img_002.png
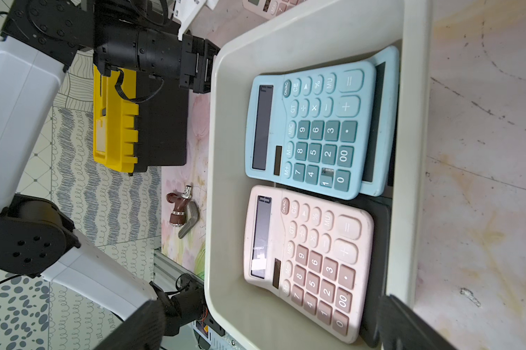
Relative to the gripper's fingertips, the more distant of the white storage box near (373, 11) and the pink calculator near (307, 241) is the white storage box.
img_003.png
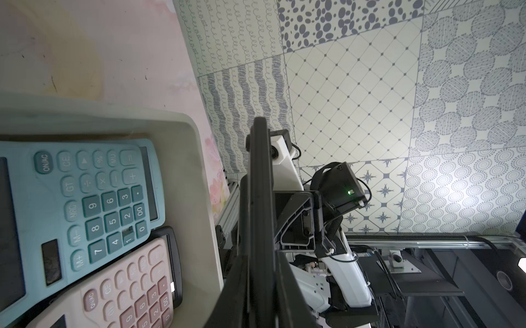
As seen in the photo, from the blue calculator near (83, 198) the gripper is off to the right.
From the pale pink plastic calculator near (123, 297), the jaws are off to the right as seen in the photo.
